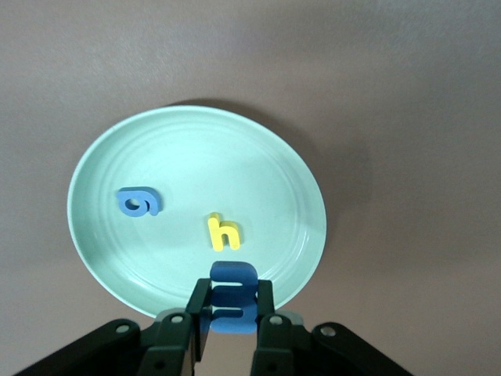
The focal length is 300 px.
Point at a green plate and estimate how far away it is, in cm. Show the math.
Location: (209, 160)
Edges: (68, 218), (322, 199)
Size in the image = sqrt((322 - 68)^2 + (218 - 199)^2) = 255 px
True size ≈ 19.2 cm
Distance from the camera = focal length * true size / size in the image = 300 * 19.2 / 255 = 22.6 cm
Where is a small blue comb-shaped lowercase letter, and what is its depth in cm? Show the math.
Location: (136, 200)
Edges: (118, 202), (161, 200)
Size in the image = sqrt((161 - 118)^2 + (202 - 200)^2) = 43 px
True size ≈ 3.4 cm
Distance from the camera = focal length * true size / size in the image = 300 * 3.4 / 43 = 23.7 cm
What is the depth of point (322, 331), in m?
0.11
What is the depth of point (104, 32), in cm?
20.1
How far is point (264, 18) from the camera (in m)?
0.20
